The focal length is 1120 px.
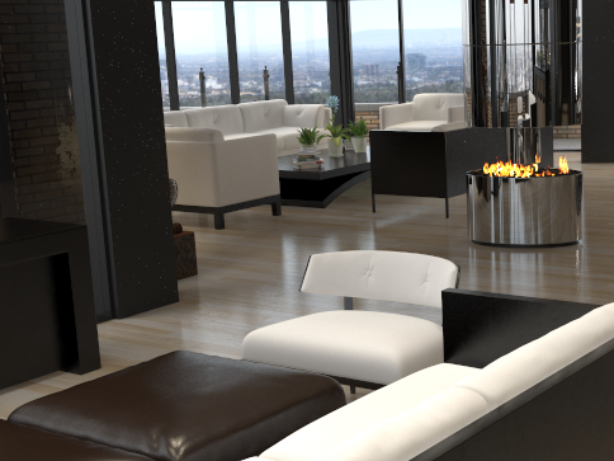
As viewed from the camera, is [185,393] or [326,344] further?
[326,344]

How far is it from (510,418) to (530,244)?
5755 mm

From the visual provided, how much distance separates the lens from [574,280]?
7.09 m

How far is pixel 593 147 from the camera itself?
1284 cm

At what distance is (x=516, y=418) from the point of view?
258cm

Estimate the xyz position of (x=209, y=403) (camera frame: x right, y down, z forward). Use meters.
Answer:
(-0.31, 0.56, 3.63)

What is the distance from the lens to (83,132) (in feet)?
21.7

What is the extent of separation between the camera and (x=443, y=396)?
8.35ft

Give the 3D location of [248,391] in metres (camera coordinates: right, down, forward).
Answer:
(-0.19, 0.53, 3.73)

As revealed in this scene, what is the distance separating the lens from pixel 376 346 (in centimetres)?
429

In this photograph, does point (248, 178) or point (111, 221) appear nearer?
point (111, 221)

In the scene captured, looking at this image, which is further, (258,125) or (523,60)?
(258,125)

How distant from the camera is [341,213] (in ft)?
33.5

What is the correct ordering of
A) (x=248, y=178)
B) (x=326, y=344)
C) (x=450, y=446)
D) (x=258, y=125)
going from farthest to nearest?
(x=258, y=125) → (x=248, y=178) → (x=326, y=344) → (x=450, y=446)

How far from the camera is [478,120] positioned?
8.19 meters

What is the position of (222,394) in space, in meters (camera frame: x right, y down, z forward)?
(-0.27, 0.54, 3.71)

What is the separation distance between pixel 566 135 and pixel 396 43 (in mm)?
2513

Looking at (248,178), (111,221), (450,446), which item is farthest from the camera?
(248,178)

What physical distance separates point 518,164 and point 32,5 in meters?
3.66

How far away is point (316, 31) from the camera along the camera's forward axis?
569 inches

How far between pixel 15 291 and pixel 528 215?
4012 mm

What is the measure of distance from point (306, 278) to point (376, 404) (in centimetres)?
159

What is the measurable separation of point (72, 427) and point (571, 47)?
17.7 ft
